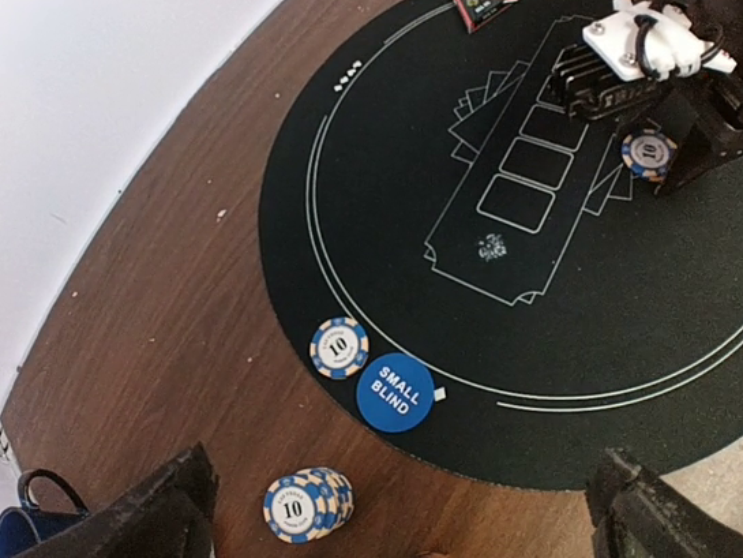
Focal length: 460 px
- How deep is the blue disc @ (394, 388) relative to the fingertips, in the gripper's pointing direction?
- 14.5 cm
- How far should the hand move laterally to line up with the blue disc @ (394, 388)?
- left by 0.4 cm
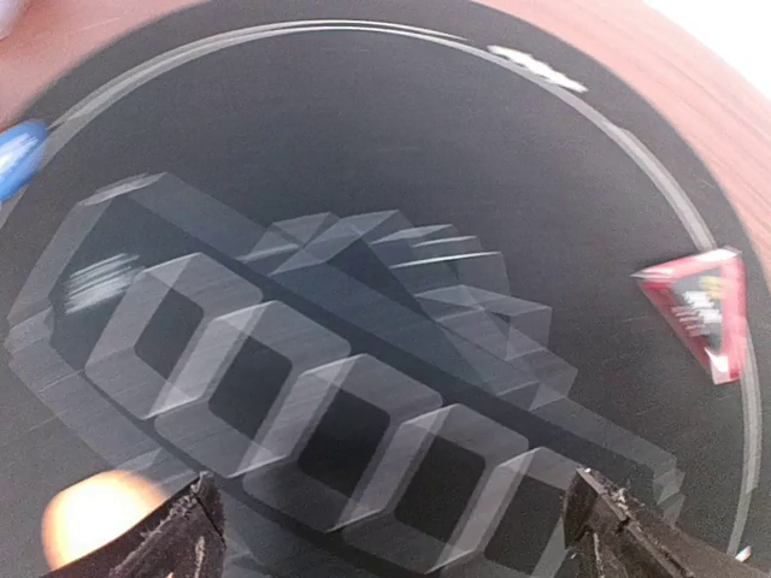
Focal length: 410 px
- How deep is the red triangle marker @ (696, 289) relative to the fingertips, in the gripper's pointing direction?
- 7.6 cm
- How far should the hand move laterally to line up with the red triangle marker @ (696, 289)?
- right by 13.8 cm
